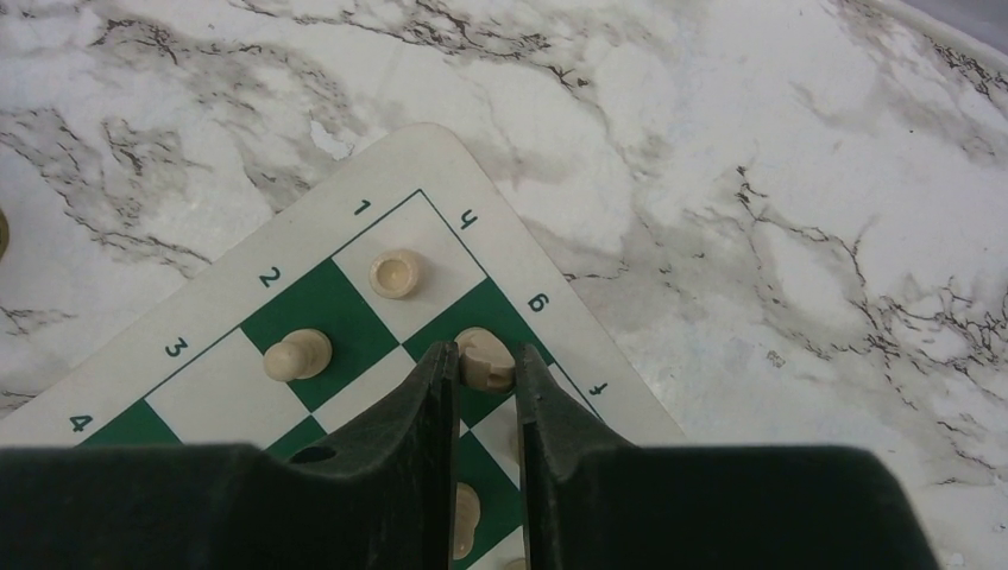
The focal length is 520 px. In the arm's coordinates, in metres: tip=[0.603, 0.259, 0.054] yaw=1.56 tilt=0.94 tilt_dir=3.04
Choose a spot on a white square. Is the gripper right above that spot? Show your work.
White square: pixel (221, 403)
Spot straight below the gripper: (488, 353)
Error right in the image ~ -0.085 m
Error up in the image ~ -0.017 m
Image right, in the arm's axes = (cos(yaw), sin(yaw)) = (cos(1.56), sin(1.56)) = (0.011, 1.000)
Image up, in the arm's axes = (-sin(yaw), cos(yaw)) = (-1.000, 0.011)
Move = error right * image right + error up * image up = -0.085 * (0.011, 1.000) + (-0.017) * (-1.000, 0.011) = (0.016, -0.085) m
New position = tip + move = (0.603, 0.259) + (0.016, -0.085) = (0.619, 0.174) m
Distance to move = sqrt(0.016**2 + (-0.085)**2) = 0.086 m
Lined up (within 0.02 m)? 0.086 >= 0.02, so no
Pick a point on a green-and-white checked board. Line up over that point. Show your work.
Green-and-white checked board: pixel (172, 386)
Spot straight below the gripper: (488, 353)
Error right in the image ~ -0.100 m
Error up in the image ~ -0.011 m
Image right, in the arm's axes = (cos(yaw), sin(yaw)) = (cos(1.56), sin(1.56)) = (0.011, 1.000)
Image up, in the arm's axes = (-sin(yaw), cos(yaw)) = (-1.000, 0.011)
Move = error right * image right + error up * image up = -0.100 * (0.011, 1.000) + (-0.011) * (-1.000, 0.011) = (0.010, -0.100) m
New position = tip + move = (0.603, 0.259) + (0.010, -0.100) = (0.613, 0.159) m
Distance to move = sqrt(0.010**2 + (-0.100)**2) = 0.100 m
Already lined up (within 0.02 m)? 0.100 >= 0.02, so no
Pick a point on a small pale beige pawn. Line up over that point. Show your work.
Small pale beige pawn: pixel (295, 359)
Spot straight below the gripper: (488, 353)
Error right in the image ~ -0.055 m
Error up in the image ~ -0.001 m
Image right, in the arm's axes = (cos(yaw), sin(yaw)) = (cos(1.56), sin(1.56)) = (0.011, 1.000)
Image up, in the arm's axes = (-sin(yaw), cos(yaw)) = (-1.000, 0.011)
Move = error right * image right + error up * image up = -0.055 * (0.011, 1.000) + (-0.001) * (-1.000, 0.011) = (0.000, -0.055) m
New position = tip + move = (0.603, 0.259) + (0.000, -0.055) = (0.603, 0.204) m
Distance to move = sqrt(0.000**2 + (-0.055)**2) = 0.055 m
Already lined up (within 0.02 m)? 0.055 >= 0.02, so no
